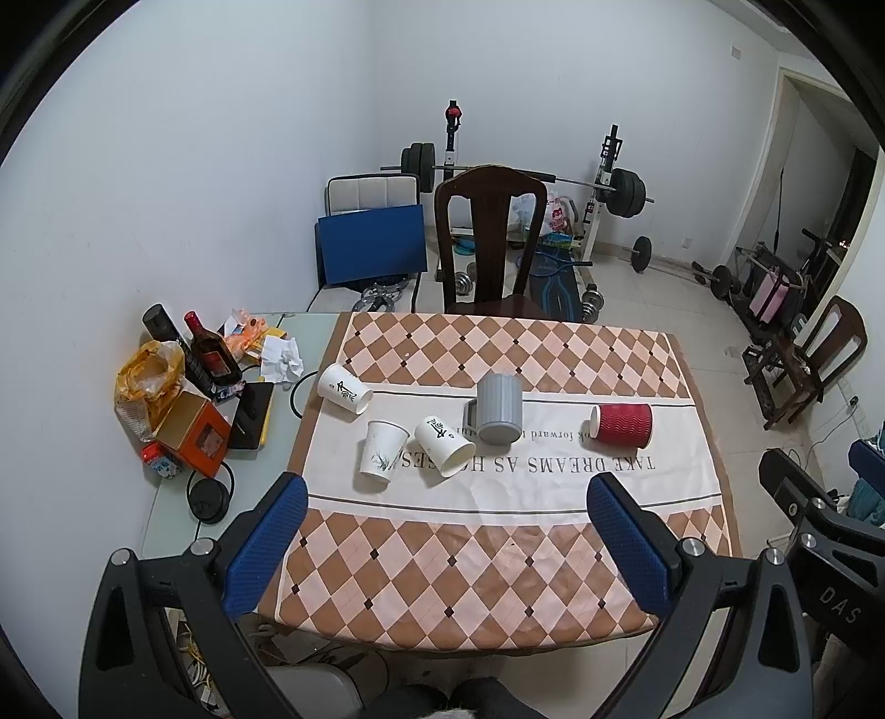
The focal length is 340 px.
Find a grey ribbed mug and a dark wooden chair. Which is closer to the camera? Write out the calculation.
Grey ribbed mug: pixel (498, 408), depth ≈ 55.9 cm
Dark wooden chair: pixel (487, 238), depth ≈ 116.6 cm
Comparison: 55.9 < 116.6
Closer: grey ribbed mug
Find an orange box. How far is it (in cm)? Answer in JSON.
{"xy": [191, 434], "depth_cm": 46.0}
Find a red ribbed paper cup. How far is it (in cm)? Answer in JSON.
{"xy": [620, 425], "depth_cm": 54.9}
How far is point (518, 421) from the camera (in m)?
0.556
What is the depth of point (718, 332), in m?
1.922
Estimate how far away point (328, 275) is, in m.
1.322
